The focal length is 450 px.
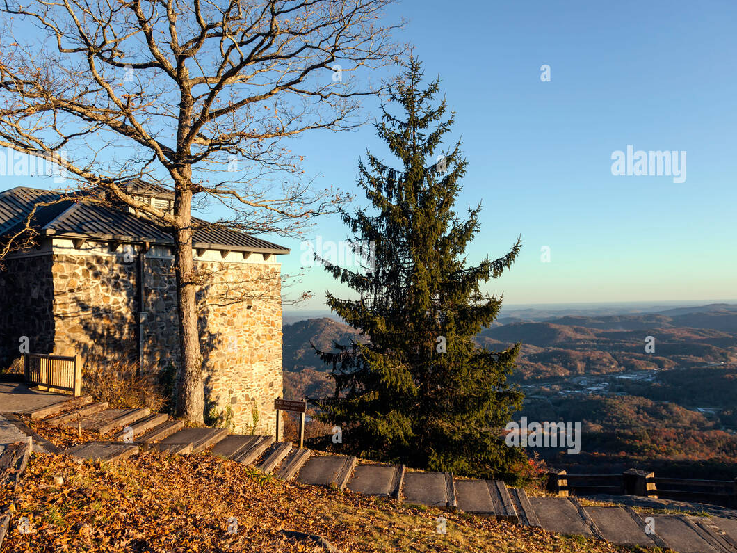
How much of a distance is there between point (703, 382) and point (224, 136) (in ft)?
145

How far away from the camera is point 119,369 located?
1208cm

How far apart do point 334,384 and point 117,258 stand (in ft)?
24.2

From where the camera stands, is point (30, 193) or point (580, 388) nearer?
point (30, 193)

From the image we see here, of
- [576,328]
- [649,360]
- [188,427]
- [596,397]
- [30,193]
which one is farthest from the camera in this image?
[576,328]

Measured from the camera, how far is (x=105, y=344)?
39.8 feet

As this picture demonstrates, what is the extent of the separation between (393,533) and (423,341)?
6.97 meters

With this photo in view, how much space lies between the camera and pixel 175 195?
10313 mm

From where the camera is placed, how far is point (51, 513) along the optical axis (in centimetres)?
379

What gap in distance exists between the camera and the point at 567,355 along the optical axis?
50587mm

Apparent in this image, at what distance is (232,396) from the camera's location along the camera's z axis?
15.8 m

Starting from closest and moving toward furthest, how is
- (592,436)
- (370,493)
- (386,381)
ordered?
(370,493) → (386,381) → (592,436)

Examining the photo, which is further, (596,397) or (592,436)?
(596,397)

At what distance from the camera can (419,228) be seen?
12.3 m

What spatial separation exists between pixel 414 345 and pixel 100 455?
7992 millimetres

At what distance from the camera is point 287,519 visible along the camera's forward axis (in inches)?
204

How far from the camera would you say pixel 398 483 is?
24.3 feet

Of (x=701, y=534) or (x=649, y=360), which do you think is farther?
(x=649, y=360)

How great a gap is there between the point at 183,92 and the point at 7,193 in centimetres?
931

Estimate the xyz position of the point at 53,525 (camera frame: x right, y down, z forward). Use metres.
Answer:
(-2.69, 2.13, 3.60)

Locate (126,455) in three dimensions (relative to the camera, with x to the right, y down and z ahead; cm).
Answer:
(-353, 262, 624)

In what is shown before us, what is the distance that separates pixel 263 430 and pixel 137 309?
7034mm

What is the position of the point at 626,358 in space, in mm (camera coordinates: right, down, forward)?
(27521, 8866, 49740)
